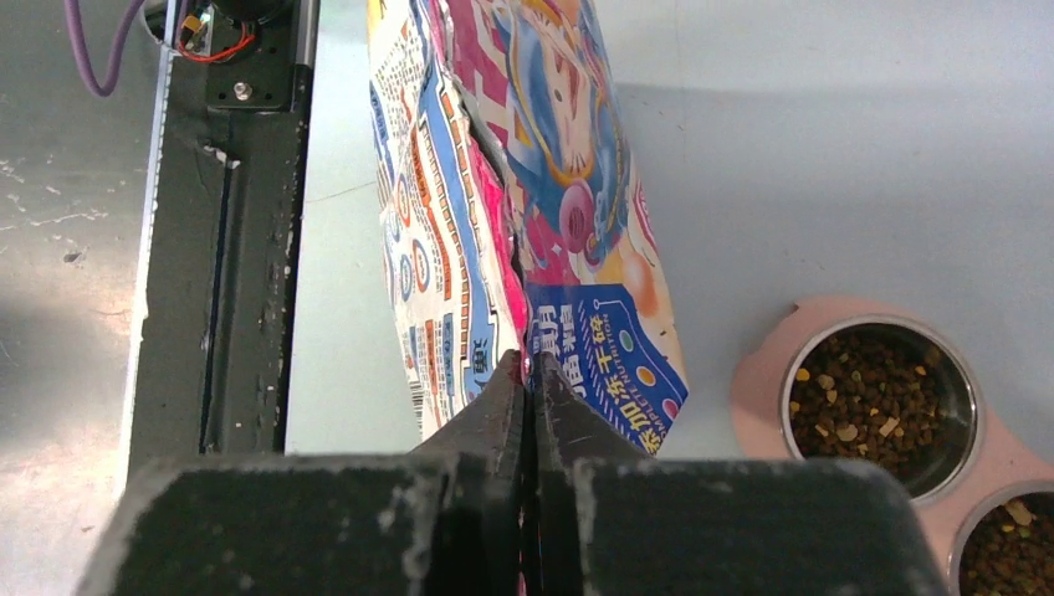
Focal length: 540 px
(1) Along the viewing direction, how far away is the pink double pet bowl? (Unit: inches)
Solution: approximately 13.8 in
